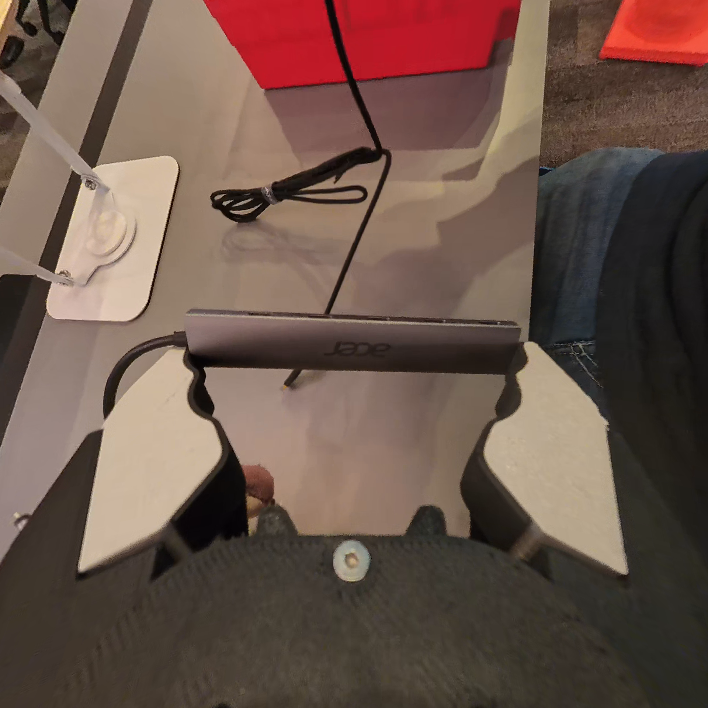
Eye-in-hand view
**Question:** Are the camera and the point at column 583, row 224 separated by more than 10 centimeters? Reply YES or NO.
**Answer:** YES.

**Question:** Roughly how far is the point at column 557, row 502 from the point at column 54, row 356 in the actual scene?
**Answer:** 52.4 centimeters.

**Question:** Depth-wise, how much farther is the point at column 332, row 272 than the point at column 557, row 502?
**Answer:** 23.9 centimeters.

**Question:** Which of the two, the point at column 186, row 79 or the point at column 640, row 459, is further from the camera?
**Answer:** The point at column 186, row 79.

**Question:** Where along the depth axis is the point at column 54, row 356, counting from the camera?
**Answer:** 37.4 centimeters.

